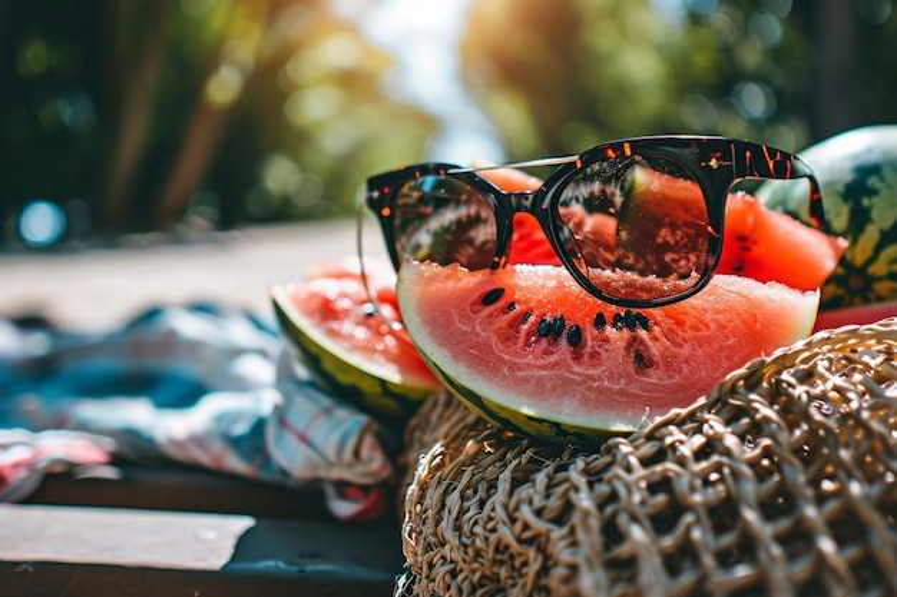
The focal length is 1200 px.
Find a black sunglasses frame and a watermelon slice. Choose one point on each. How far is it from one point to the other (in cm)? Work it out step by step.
Black sunglasses frame: at (542, 199), depth ≈ 44.6 cm
Watermelon slice: at (586, 345), depth ≈ 42.9 cm
Difference in the image plane ≈ 5.6 cm
Depth difference = 44.6 - 42.9 = 1.7 cm
Total distance = √(difference in the image plane² + depth difference²) = √(5.6² + 1.7²) = 5.9 cm
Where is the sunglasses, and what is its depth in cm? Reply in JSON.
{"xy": [592, 212], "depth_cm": 44.2}
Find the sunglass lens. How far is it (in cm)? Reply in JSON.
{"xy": [635, 226], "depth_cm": 43.8}
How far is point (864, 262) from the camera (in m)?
0.518
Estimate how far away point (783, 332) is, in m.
0.406
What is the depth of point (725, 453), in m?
0.343
